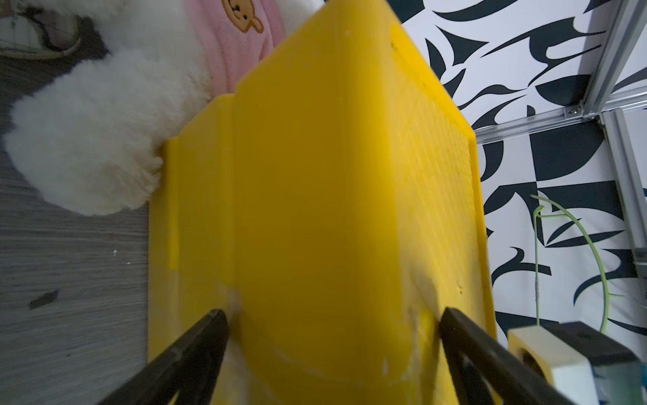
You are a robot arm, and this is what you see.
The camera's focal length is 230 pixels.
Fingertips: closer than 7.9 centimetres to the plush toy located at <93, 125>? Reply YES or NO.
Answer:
NO
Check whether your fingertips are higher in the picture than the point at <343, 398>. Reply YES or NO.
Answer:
YES
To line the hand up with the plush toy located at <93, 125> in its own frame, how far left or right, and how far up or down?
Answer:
left 13.3 centimetres, up 6.3 centimetres
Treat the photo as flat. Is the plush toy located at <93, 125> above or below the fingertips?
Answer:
above
